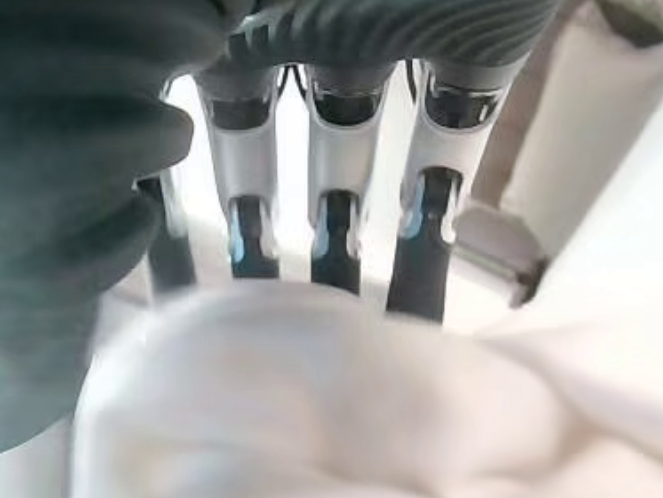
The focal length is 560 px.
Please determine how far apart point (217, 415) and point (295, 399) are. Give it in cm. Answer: 1.3 cm
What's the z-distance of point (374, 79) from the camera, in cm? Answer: 12.4 cm
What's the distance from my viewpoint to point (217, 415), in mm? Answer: 84 mm
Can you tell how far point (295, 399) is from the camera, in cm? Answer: 9.0 cm
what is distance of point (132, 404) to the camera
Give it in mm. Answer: 82 mm
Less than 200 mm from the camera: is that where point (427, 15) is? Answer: yes
